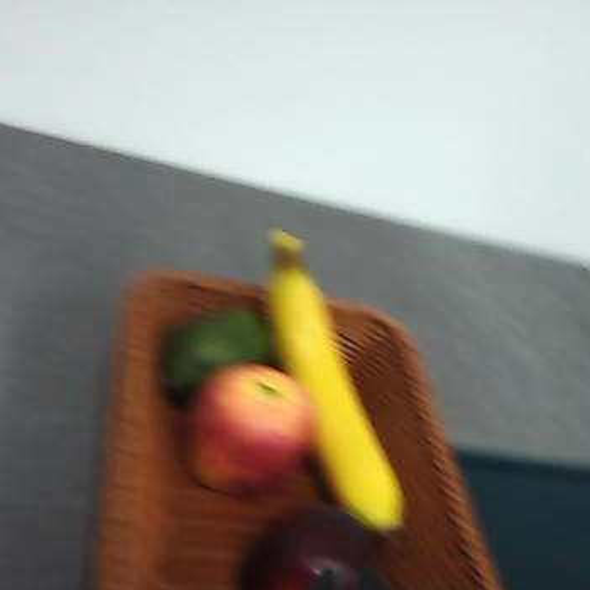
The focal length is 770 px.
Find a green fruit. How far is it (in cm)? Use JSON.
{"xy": [217, 345], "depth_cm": 45.5}
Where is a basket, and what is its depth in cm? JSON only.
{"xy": [141, 575], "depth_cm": 35.0}
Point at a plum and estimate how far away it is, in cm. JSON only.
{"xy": [298, 558], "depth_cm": 35.1}
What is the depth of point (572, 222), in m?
0.86
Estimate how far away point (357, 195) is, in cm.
78.5
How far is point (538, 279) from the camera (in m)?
0.82
